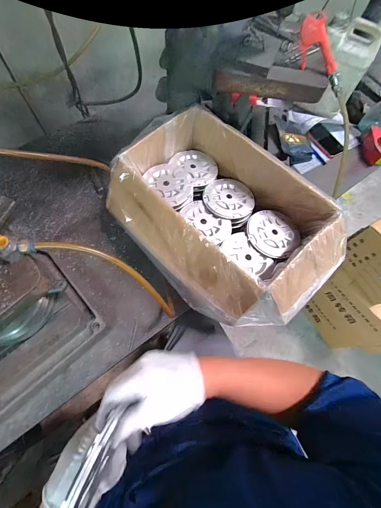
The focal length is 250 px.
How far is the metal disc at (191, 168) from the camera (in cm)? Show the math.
Edges: (178, 152), (211, 182)
Actual span ≈ 12.7 cm
Span in pixels = sqrt((211 - 178)^2 + (182 - 152)^2) = 45 px
Distance = focal length * actual span / span in pixels = 250 * 12.7 / 45 = 70.6 cm
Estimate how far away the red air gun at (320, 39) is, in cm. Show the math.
Edges: (322, 15), (328, 76)
Actual span ≈ 13.6 cm
Span in pixels = sqrt((328 - 322)^2 + (76 - 15)^2) = 61 px
Distance = focal length * actual span / span in pixels = 250 * 13.6 / 61 = 55.7 cm
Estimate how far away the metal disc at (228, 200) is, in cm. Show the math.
Edges: (202, 199), (254, 199)
Actual span ≈ 14.2 cm
Span in pixels = 254 - 202 = 52 px
Distance = focal length * actual span / span in pixels = 250 * 14.2 / 52 = 68.3 cm
